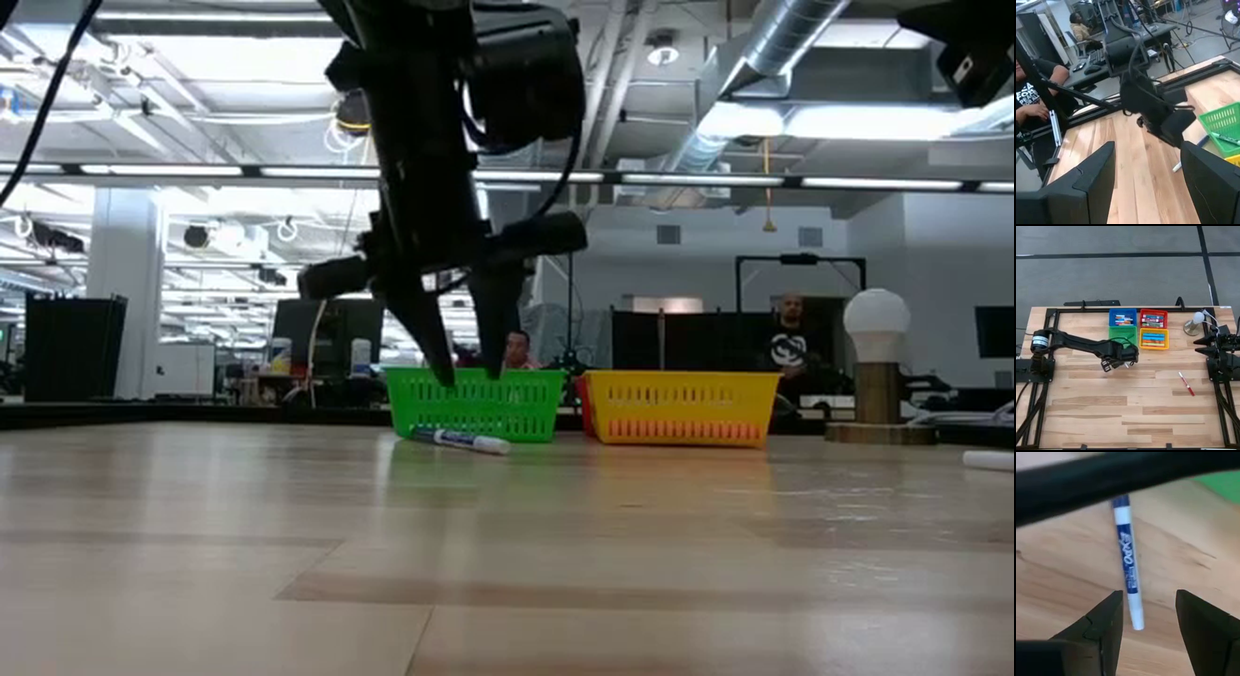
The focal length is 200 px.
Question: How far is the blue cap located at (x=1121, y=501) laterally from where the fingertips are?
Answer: left: 1.8 cm

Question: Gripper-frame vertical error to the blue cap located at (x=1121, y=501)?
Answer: up: 4.9 cm

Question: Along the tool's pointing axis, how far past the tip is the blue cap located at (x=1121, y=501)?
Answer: 4.2 cm

